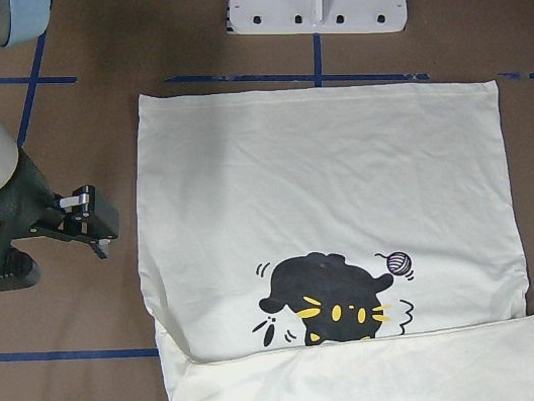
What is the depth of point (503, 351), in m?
0.82
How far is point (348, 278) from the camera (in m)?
0.86
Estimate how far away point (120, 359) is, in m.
0.82
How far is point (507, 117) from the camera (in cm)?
98.6
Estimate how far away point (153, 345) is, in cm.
81.9
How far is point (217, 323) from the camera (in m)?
0.83
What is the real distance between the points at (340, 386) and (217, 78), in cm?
47.9
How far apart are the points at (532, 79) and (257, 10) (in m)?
0.42
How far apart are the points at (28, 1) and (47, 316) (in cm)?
39.0
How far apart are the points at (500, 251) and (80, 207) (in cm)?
50.6
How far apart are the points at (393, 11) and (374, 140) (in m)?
0.22
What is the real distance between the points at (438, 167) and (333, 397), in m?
0.34
